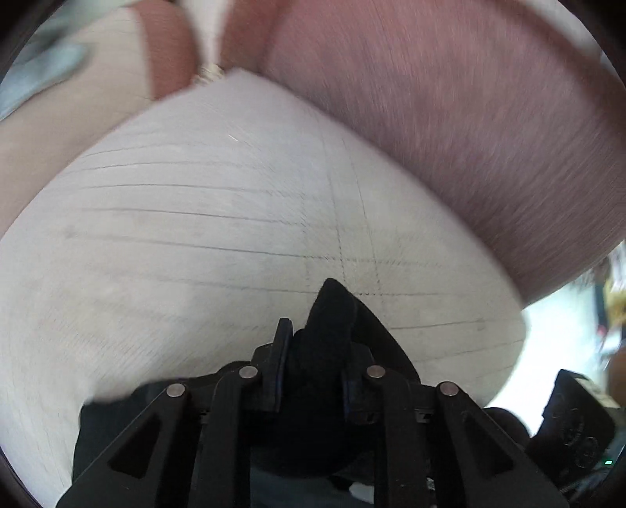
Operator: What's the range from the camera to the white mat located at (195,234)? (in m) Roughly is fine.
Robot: roughly 0.22 m
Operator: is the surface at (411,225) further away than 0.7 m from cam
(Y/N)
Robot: N
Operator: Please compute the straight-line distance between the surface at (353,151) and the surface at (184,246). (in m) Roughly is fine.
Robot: roughly 0.26 m
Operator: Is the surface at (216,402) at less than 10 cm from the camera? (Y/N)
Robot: Y
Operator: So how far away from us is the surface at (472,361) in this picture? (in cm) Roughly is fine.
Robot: roughly 23 cm
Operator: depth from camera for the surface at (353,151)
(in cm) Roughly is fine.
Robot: roughly 33 cm
